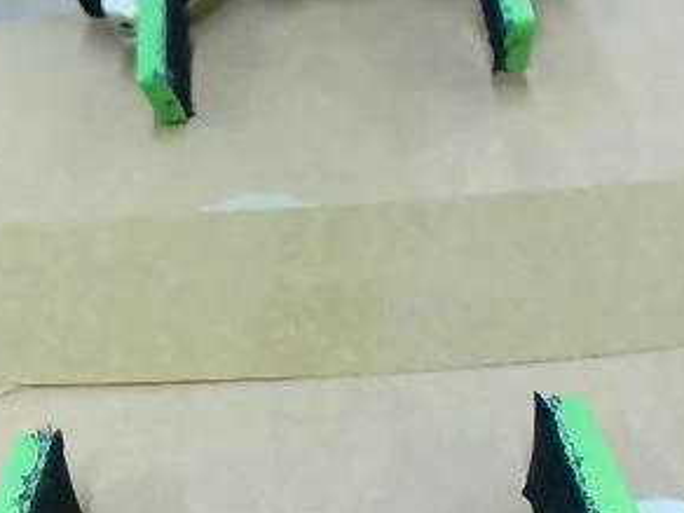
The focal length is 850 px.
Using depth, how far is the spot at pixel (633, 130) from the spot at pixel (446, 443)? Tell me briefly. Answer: Around 0.095 m, point to point.
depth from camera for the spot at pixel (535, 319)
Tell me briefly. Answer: 0.165 m, roughly.
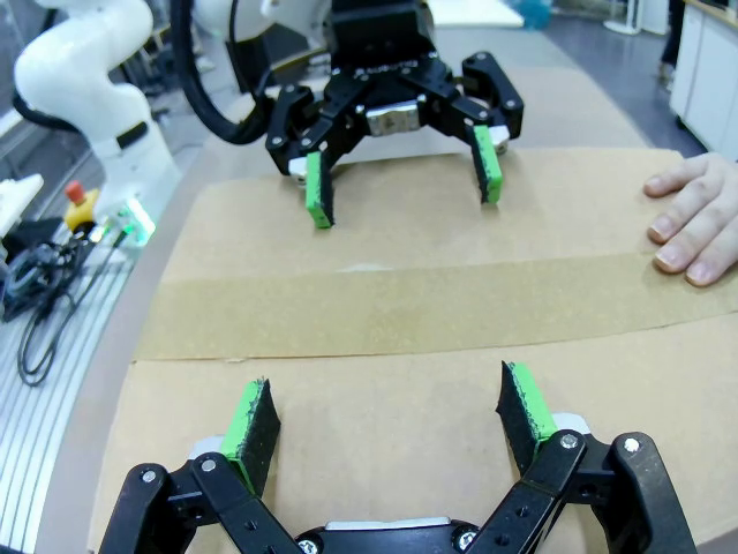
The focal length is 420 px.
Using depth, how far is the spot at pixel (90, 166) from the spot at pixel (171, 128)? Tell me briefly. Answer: Around 0.738 m, point to point.
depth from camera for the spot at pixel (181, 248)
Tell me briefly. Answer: 0.220 m, roughly.
